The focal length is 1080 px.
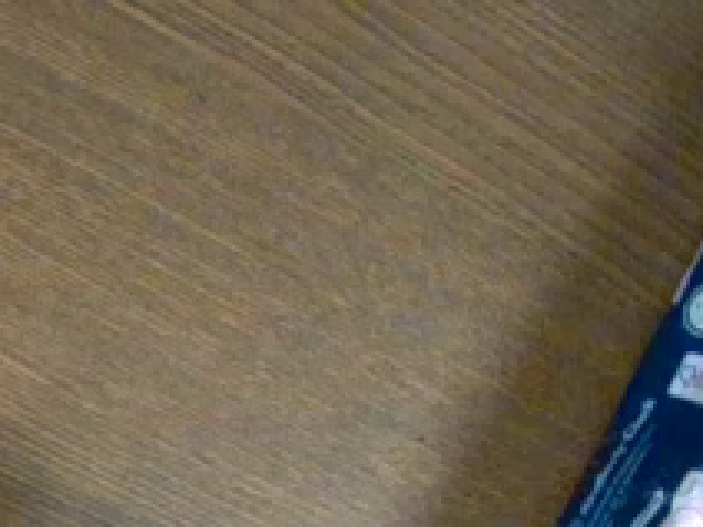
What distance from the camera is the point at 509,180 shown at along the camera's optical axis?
34.2 centimetres

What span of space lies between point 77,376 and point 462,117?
13.8 cm

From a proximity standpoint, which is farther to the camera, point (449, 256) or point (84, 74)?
point (449, 256)

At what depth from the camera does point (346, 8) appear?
1.066ft

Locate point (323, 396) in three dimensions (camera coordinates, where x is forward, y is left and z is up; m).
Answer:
(0.326, 0.009, -0.040)

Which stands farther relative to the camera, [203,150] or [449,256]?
[449,256]

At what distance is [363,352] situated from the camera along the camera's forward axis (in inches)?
12.98

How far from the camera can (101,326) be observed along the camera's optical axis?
30.6 cm

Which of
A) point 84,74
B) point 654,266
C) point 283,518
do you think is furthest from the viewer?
point 654,266

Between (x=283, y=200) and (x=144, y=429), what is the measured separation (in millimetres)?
79

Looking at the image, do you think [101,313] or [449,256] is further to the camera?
[449,256]

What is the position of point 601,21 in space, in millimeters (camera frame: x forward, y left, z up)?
(349, -73, 72)

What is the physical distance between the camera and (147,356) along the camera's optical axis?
31.0cm

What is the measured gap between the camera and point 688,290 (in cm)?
35.5

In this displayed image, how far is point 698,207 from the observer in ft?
1.19

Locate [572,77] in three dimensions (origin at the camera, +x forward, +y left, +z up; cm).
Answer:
(34.7, -6.4, 5.5)

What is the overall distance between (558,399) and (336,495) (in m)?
0.08

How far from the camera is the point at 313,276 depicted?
1.064ft

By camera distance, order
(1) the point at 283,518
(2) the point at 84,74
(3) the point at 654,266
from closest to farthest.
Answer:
(2) the point at 84,74
(1) the point at 283,518
(3) the point at 654,266

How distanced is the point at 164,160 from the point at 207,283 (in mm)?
37

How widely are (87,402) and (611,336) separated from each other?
6.51 inches

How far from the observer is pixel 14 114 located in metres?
0.30

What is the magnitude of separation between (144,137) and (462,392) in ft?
0.41
